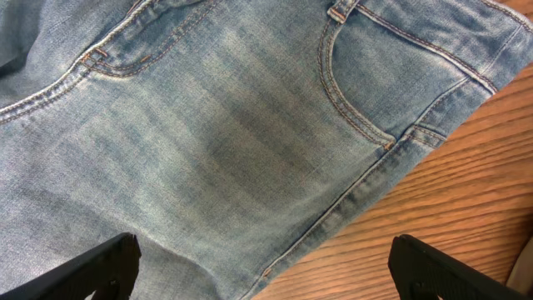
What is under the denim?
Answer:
A brown wooden surface is under the denim.
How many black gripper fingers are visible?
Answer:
Two fingers
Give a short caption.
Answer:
Faded blue jeans on a wooden surface
does the gripper's pointing line pass within 4.3 cm of the pocket at pixel x=391, y=75
(Y/N)
Answer:
N
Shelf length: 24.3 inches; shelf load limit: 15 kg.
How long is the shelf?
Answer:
The shelf is 24.3 inches long.
